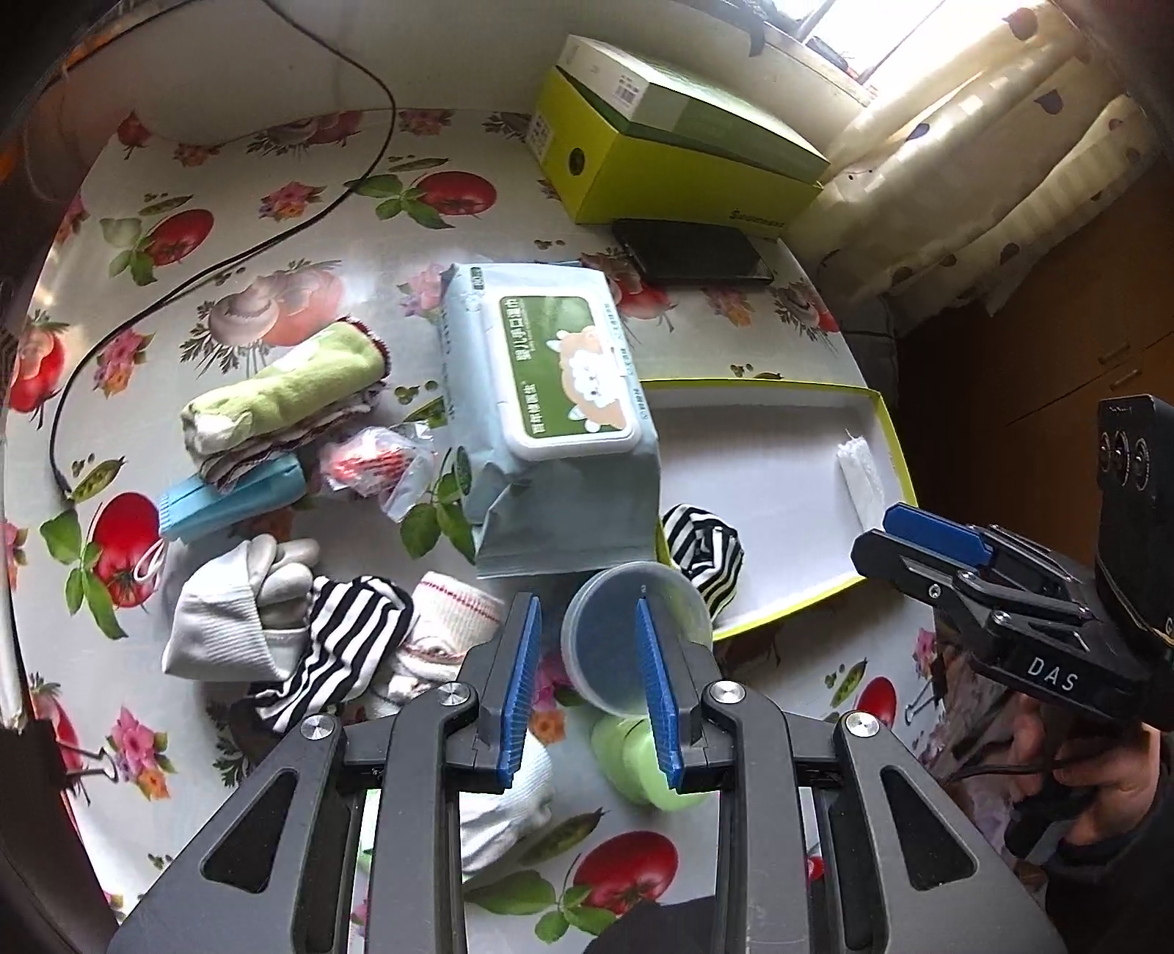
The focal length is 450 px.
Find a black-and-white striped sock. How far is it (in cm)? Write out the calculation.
Pixel: (703, 544)
Opposite edges: (678, 505), (735, 592)
Size in pixels = sqrt((735 - 678)**2 + (592 - 505)**2) = 104 px
Physical size ~ 6.2 cm
Depth = focal length * physical size / size in pixels = 450 * 6.2 / 104 = 26.8 cm
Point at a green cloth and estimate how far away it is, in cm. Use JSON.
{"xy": [344, 359], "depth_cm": 19.3}
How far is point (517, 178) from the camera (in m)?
0.33
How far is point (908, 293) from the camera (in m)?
0.70
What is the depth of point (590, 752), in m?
0.22
